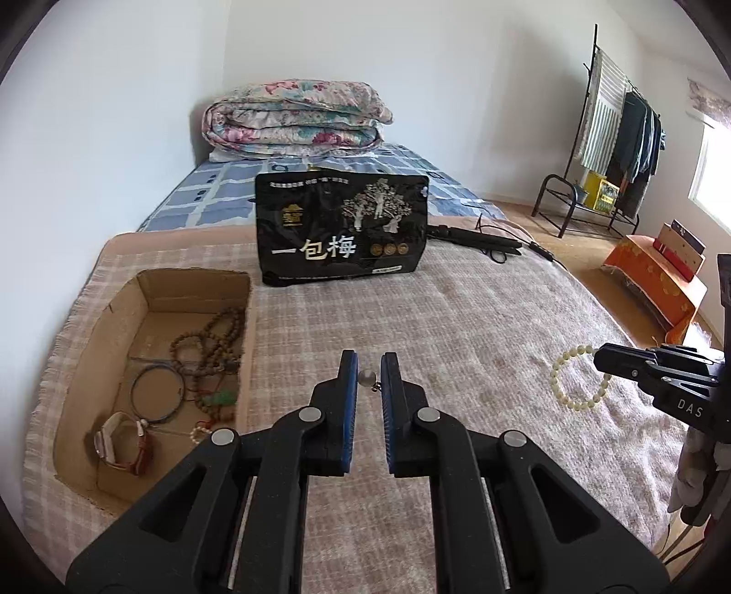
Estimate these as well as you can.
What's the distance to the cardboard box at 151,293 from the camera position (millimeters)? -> The cardboard box at 151,293 sits about 276 mm away.
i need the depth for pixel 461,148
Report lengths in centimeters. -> It's about 161.2 cm away.
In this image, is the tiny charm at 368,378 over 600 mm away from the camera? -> No
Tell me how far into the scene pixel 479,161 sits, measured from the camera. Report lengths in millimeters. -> Looks like 1699 mm.
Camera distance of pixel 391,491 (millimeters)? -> It's roughly 186 mm from the lens.
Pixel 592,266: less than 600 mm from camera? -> No
